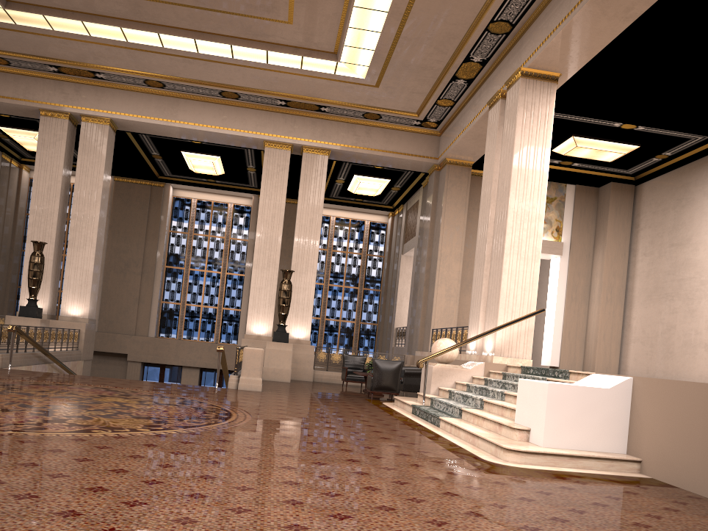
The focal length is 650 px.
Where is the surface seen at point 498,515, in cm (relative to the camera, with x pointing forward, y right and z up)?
(394, 91, -157)

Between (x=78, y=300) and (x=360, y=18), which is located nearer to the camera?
(x=360, y=18)

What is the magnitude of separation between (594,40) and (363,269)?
15358 mm

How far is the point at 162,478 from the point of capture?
4.09 meters

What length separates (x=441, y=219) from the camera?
58.1 feet

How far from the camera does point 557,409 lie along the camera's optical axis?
6.53 meters

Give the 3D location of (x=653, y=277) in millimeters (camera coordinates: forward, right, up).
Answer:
(16984, 7865, -311)

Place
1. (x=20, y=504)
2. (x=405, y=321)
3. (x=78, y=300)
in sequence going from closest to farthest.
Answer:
(x=20, y=504) → (x=78, y=300) → (x=405, y=321)

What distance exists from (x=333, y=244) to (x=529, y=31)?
14170 millimetres

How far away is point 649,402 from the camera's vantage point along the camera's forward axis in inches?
249

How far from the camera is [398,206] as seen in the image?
24129 millimetres

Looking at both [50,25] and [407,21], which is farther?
[50,25]

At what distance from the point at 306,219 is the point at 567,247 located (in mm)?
7549

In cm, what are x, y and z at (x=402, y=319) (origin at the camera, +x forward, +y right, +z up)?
(2275, 170, -192)

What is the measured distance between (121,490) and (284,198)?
14547 millimetres

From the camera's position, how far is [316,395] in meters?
12.4

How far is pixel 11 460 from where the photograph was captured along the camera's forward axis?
13.7 feet

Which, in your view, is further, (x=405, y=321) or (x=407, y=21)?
(x=405, y=321)

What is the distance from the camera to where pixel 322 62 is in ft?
49.7

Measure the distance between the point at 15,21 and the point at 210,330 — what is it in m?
12.5

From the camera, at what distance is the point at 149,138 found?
63.8ft

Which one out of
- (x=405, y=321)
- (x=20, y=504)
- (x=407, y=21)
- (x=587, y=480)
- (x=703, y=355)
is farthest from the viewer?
(x=405, y=321)

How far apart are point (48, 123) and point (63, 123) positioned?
0.36 metres
